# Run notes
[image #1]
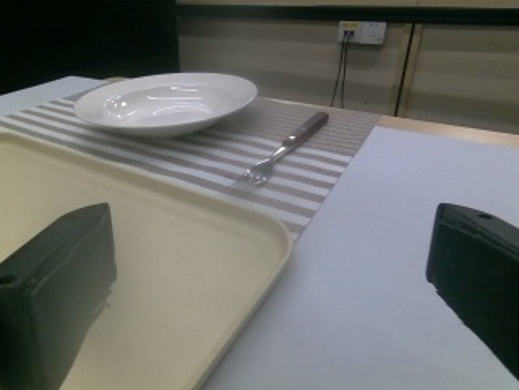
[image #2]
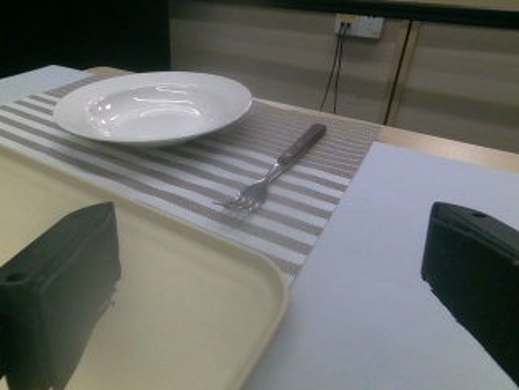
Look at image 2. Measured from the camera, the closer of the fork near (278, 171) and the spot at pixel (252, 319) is the spot at pixel (252, 319).
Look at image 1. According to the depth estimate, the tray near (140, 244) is 9 inches from the camera.
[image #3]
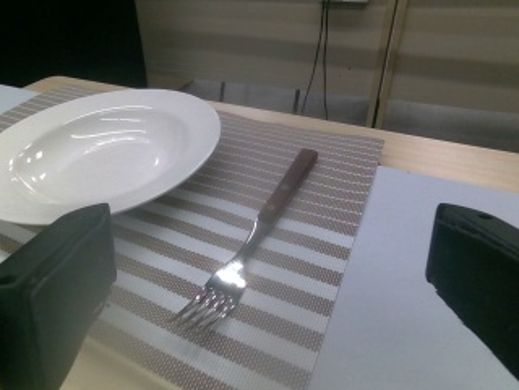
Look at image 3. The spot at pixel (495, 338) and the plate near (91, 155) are 13 inches apart.
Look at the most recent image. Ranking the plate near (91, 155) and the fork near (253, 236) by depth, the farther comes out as the plate.
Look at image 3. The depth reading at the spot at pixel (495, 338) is 3 inches.
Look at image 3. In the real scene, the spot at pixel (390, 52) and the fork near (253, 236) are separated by 49 inches, point to point.
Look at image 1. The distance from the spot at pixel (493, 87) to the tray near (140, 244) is 57 inches.
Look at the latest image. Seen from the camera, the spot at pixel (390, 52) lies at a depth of 50 inches.
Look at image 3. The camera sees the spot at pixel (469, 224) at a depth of 3 inches.
